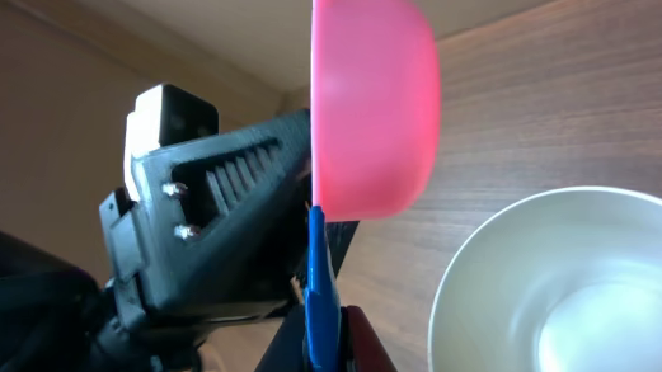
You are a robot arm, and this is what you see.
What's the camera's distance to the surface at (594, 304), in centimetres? 25.7
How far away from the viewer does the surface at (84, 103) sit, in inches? 29.7
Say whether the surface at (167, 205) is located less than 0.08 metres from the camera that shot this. nope
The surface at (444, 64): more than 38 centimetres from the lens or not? yep
